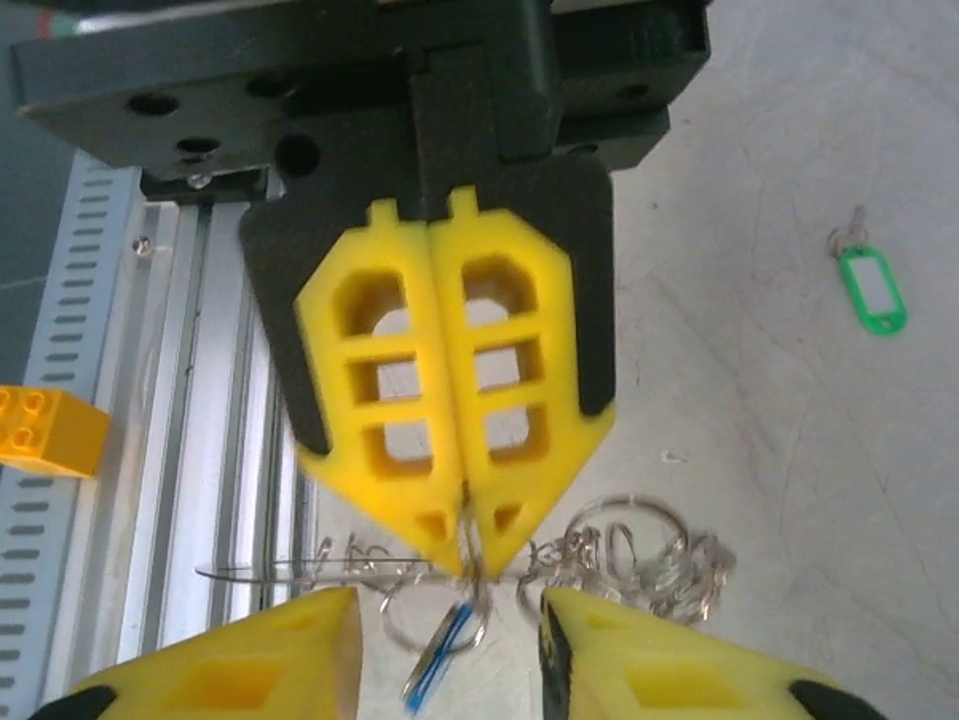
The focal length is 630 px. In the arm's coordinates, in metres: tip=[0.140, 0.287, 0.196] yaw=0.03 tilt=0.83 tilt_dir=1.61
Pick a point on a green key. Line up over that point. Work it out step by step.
Green key: pixel (872, 291)
Spot straight below the gripper: (458, 628)
Gap right in the picture ≈ 0.206 m
Gap up in the picture ≈ 0.150 m
Picture right, in the arm's axes = (cos(yaw), sin(yaw)) = (cos(0.03), sin(0.03)) = (1.000, 0.030)
Picture up, in the arm's axes = (-sin(yaw), cos(yaw)) = (-0.030, 1.000)
Move = gap right * picture right + gap up * picture up = 0.206 * (1.000, 0.030) + 0.150 * (-0.030, 1.000) = (0.201, 0.156) m
Target = tip + move = (0.140, 0.287) + (0.201, 0.156) = (0.341, 0.443) m
Distance to move = sqrt(0.201^2 + 0.156^2) = 0.254 m
Lined up before moving (within 0.02 m)? 0.254 >= 0.02, so no
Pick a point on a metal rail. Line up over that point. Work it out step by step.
Metal rail: pixel (177, 399)
Spot straight below the gripper: (458, 628)
Gap right in the picture ≈ -0.138 m
Gap up in the picture ≈ 0.108 m
Picture right, in the arm's axes = (cos(yaw), sin(yaw)) = (cos(0.03), sin(0.03)) = (1.000, 0.030)
Picture up, in the arm's axes = (-sin(yaw), cos(yaw)) = (-0.030, 1.000)
Move = gap right * picture right + gap up * picture up = -0.138 * (1.000, 0.030) + 0.108 * (-0.030, 1.000) = (-0.141, 0.104) m
Target = tip + move = (0.140, 0.287) + (-0.141, 0.104) = (-0.001, 0.391) m
Distance to move = sqrt((-0.141)^2 + 0.104^2) = 0.175 m
Lined up before moving (within 0.02 m)? 0.175 >= 0.02, so no
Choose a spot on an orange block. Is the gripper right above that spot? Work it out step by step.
Orange block: pixel (35, 431)
Spot straight below the gripper: (458, 628)
Gap right in the picture ≈ -0.176 m
Gap up in the picture ≈ 0.078 m
Picture right, in the arm's axes = (cos(yaw), sin(yaw)) = (cos(0.03), sin(0.03)) = (1.000, 0.030)
Picture up, in the arm's axes = (-sin(yaw), cos(yaw)) = (-0.030, 1.000)
Move = gap right * picture right + gap up * picture up = -0.176 * (1.000, 0.030) + 0.078 * (-0.030, 1.000) = (-0.178, 0.073) m
Target = tip + move = (0.140, 0.287) + (-0.178, 0.073) = (-0.038, 0.360) m
Distance to move = sqrt((-0.178)^2 + 0.073^2) = 0.192 m
Lined up (within 0.02 m)? 0.192 >= 0.02, so no
